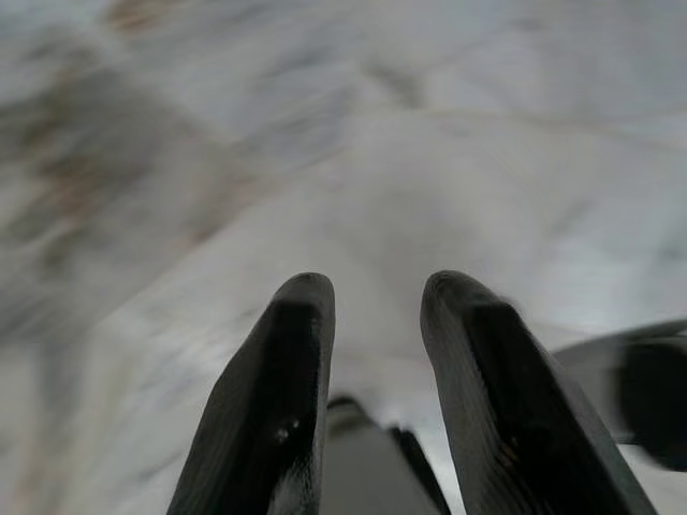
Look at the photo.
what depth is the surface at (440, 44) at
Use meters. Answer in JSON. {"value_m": 0.841}
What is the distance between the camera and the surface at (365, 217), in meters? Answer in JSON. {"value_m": 0.818}
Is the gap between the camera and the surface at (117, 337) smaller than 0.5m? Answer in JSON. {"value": false}
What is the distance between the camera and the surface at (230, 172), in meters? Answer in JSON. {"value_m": 0.841}
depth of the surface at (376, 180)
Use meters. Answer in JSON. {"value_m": 0.823}
